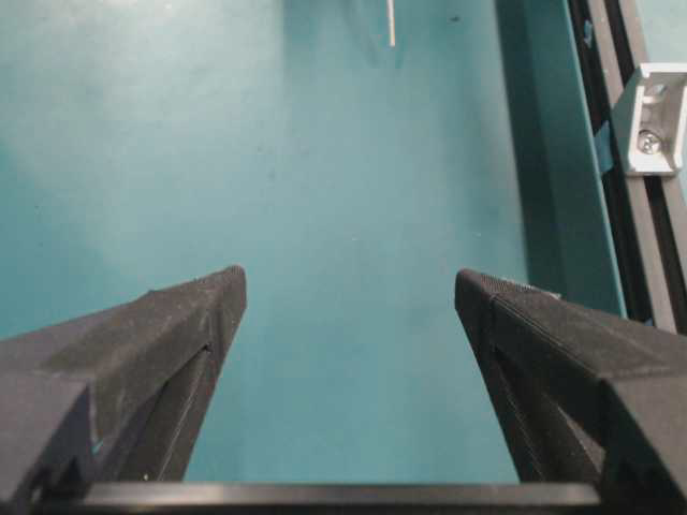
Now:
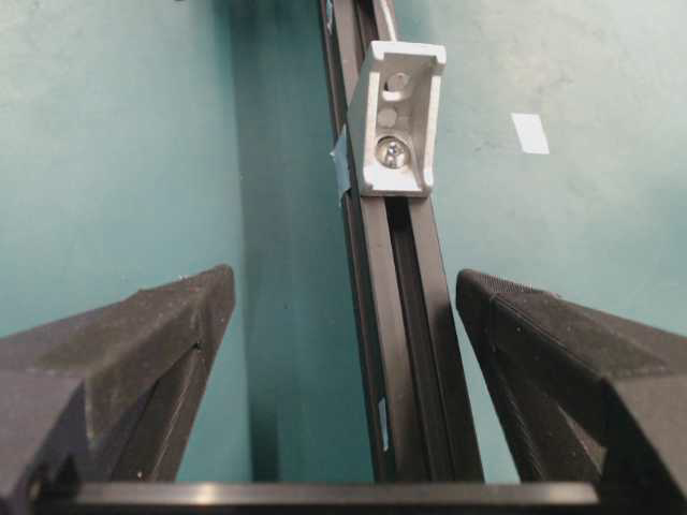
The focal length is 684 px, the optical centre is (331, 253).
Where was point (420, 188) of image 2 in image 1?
[671, 169]
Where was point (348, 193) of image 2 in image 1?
[610, 172]
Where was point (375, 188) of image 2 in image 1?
[637, 170]
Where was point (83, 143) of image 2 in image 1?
[398, 137]
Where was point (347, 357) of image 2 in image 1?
[605, 295]
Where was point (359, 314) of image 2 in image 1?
[622, 262]
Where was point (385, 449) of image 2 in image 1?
hidden
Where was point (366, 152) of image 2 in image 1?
[630, 143]
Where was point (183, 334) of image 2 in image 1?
on the gripper
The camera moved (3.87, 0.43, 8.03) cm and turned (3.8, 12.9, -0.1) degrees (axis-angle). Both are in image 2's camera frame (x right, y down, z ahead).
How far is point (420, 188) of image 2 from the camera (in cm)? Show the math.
Same point in image 1: (671, 169)
Lens distortion: small
With the camera's turn undone = (671, 169) rotated by (-3.8, -12.9, 0.1) degrees = (494, 220)
Disparity in x = 494 − 420 = 74 px
Pixels from centre = 494 − 331 = 163 px
Depth = (focal length × move right − pixels from centre × move ahead) ÷ disparity = (684 × 3.87 − 163 × 8.03) ÷ 74 = (2647.08 − 1308.89) ÷ 74 = 1338.19 ÷ 74 = 18.1 cm
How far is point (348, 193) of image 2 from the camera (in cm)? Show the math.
Same point in image 1: (610, 172)
Lens distortion: small
With the camera's turn undone = (610, 172) rotated by (-3.8, -12.9, 0.1) degrees = (442, 222)
Disparity in x = 442 − 348 = 94 px
Pixels from centre = 442 − 331 = 111 px
Depth = (focal length × move right − pixels from centre × move ahead) ÷ disparity = (684 × 3.87 − 111 × 8.03) ÷ 94 = (2647.08 − 891.33) ÷ 94 = 1755.75 ÷ 94 = 18.7 cm
